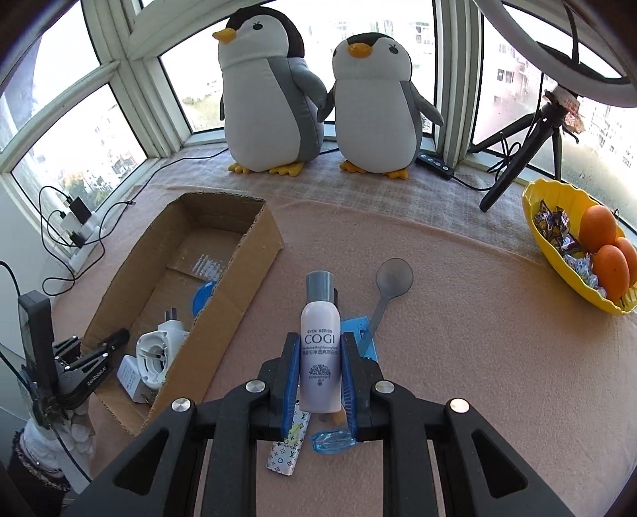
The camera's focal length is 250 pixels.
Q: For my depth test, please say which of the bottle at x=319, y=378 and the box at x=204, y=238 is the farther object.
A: the box
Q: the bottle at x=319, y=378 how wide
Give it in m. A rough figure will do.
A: about 0.02 m
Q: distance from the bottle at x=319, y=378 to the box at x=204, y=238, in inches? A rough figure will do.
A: about 11 in
